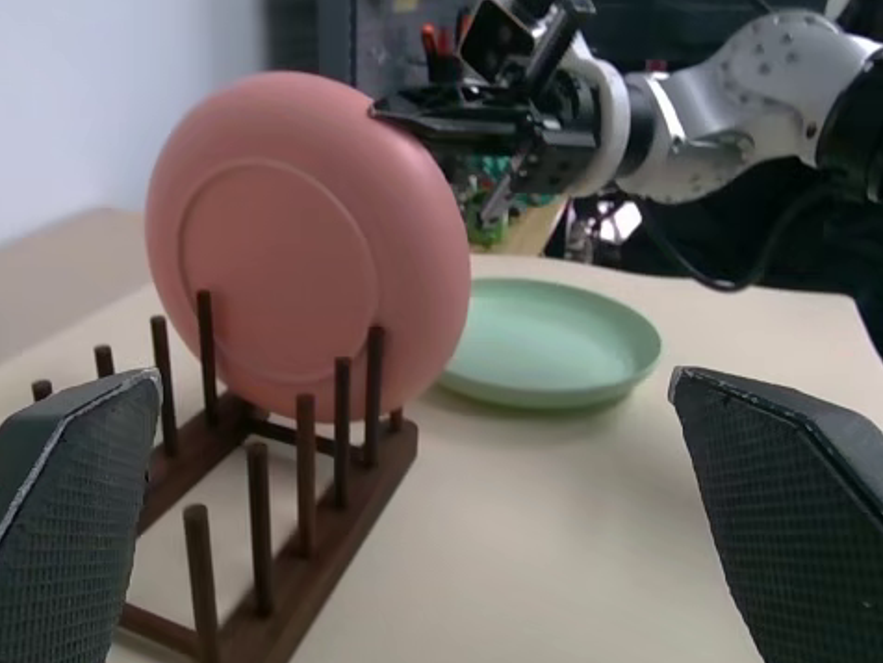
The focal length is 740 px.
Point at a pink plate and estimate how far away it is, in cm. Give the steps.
Position in the image: (294, 207)
Edges: (182, 124), (435, 377)
Apparent size = √((435 − 182)² + (377 − 124)²) = 358 px
Physical size ≈ 15.9 cm
Depth = focal length × physical size / apparent size = 740 × 15.9 / 358 = 32.9 cm
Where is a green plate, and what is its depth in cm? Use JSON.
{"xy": [544, 346], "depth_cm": 51.1}
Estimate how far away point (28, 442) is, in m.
0.072
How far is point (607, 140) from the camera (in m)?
0.346
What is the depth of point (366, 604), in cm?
29.8
